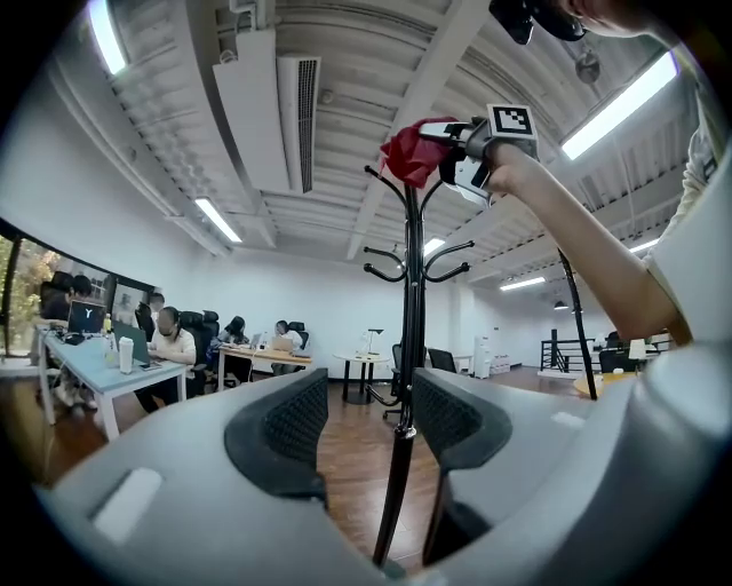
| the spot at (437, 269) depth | 430 cm |
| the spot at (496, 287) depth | 466 cm |
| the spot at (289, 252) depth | 341 cm |
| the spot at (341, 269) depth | 360 cm |
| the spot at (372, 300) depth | 362 cm |
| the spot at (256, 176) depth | 150 cm |
